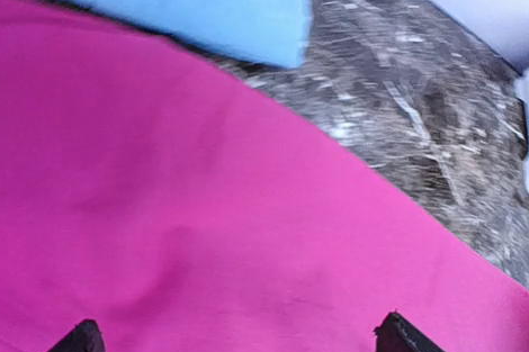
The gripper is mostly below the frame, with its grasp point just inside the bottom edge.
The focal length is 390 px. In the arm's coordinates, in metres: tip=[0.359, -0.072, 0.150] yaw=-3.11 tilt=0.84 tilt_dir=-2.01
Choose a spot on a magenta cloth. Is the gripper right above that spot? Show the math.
Magenta cloth: at (78, 172)
Going straight down, the gripper lands at: (138, 294)
Gap right in the image ≈ -0.037 m
Gap up in the image ≈ 0.067 m
Image right, in the arm's axes = (cos(yaw), sin(yaw)) = (cos(-3.11), sin(-3.11)) = (-1.000, -0.032)
Image up, in the arm's axes = (-sin(yaw), cos(yaw)) = (0.032, -1.000)
Move = gap right × image right + gap up × image up = -0.037 × (-1.000, -0.032) + 0.067 × (0.032, -1.000) = (0.039, -0.066) m
Goal = tip + move = (0.359, -0.072) + (0.039, -0.066) = (0.398, -0.138) m
Length of the move = √(0.039² + (-0.066)²) = 0.077 m
Lined up (within 0.02 m)? 0.077 ≥ 0.02, so no
